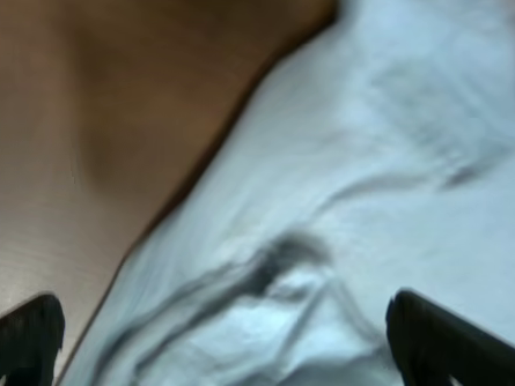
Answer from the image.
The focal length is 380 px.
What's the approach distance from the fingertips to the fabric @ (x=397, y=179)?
approx. 16.4 cm
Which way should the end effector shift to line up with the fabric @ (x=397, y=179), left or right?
right
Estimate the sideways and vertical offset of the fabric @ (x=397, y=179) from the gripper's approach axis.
11.9 cm right, then 4.3 cm down
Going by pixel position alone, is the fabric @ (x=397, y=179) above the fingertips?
yes
